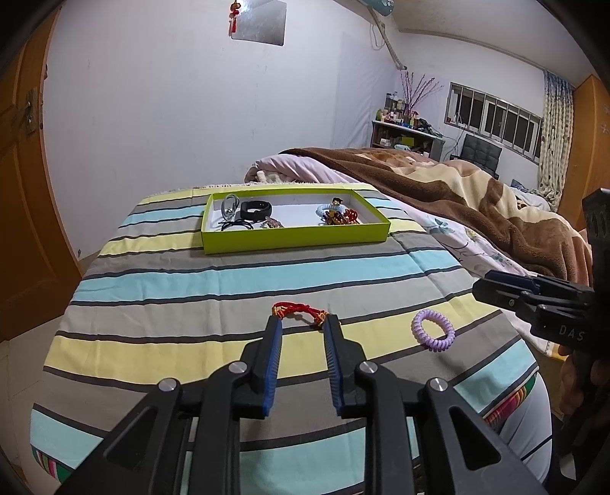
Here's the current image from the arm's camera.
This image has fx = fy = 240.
Which is nearer in depth, the surface at column 350, row 158 or the surface at column 305, row 314?
surface at column 305, row 314

please estimate depth for the surface at column 262, row 145
[centimetres] Round it. Just the number.
143

Find the depth of the surface at column 249, row 447. [centimetres] Round it. Just the number.
12

Please determine whether the surface at column 127, row 372 is closer to the camera than the surface at column 371, row 334. Yes or no?
Yes.

